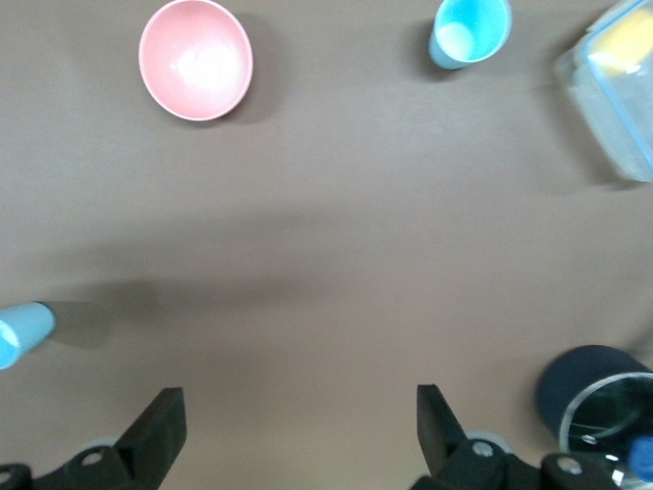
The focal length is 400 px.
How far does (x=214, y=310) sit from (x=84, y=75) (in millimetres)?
360

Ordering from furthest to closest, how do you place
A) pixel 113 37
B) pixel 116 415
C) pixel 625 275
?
pixel 116 415, pixel 625 275, pixel 113 37

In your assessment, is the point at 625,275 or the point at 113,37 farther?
the point at 625,275

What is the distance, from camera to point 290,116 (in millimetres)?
512

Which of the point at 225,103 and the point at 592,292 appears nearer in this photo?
the point at 225,103

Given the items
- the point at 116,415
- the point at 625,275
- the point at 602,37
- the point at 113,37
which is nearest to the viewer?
the point at 602,37

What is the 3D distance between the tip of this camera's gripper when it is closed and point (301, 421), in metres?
0.498

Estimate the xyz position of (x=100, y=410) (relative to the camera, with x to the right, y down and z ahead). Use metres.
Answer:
(-0.366, 0.263, 0.626)

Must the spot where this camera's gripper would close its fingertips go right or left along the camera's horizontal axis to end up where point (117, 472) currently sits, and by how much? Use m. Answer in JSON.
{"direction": "left", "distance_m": 0.041}

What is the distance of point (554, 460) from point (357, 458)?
60.0 cm

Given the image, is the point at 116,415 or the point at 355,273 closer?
the point at 355,273

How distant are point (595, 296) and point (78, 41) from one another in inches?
30.43

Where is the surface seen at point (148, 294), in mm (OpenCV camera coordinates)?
(-265, 70, 577)

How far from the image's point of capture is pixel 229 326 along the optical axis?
1.911ft

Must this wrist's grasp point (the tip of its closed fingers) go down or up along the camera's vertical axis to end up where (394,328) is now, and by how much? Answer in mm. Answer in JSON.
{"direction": "down", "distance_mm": 58}

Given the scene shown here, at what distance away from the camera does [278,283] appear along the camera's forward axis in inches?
22.19

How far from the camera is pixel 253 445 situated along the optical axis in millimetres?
628

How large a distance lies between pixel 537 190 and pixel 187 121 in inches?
18.54

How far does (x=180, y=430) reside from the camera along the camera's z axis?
0.145 m

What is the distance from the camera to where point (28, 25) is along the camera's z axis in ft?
1.646

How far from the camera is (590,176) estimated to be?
0.510 meters

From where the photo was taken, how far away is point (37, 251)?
0.569m

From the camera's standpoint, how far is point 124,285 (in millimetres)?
575

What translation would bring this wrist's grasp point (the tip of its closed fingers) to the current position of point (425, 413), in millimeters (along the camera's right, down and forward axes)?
(44, -3, -30)

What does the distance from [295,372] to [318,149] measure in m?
0.327

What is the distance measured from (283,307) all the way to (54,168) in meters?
0.371

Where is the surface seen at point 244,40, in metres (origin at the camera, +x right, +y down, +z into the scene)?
(-0.098, -0.240, 0.456)
